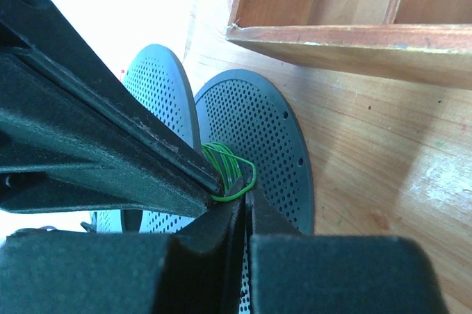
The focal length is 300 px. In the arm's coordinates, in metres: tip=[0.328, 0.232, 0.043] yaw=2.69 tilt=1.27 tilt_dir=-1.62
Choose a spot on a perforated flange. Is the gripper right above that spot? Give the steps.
Perforated flange: pixel (245, 114)
Spot straight below the gripper: (248, 184)
Error right in the picture ~ -0.038 m
Error up in the picture ~ 0.051 m
Picture right, in the arm's axes = (cos(yaw), sin(yaw)) = (cos(2.69), sin(2.69)) = (-0.900, 0.436)
Picture up, in the arm's axes = (-sin(yaw), cos(yaw)) = (-0.436, -0.900)
Move = error right * picture right + error up * picture up = -0.038 * (-0.900, 0.436) + 0.051 * (-0.436, -0.900) = (0.012, -0.062) m
Goal = tip + move = (0.328, 0.232) + (0.012, -0.062) = (0.340, 0.170) m
Distance to move = sqrt(0.012**2 + (-0.062)**2) = 0.063 m
Lined up (within 0.02 m)? 0.063 >= 0.02, so no
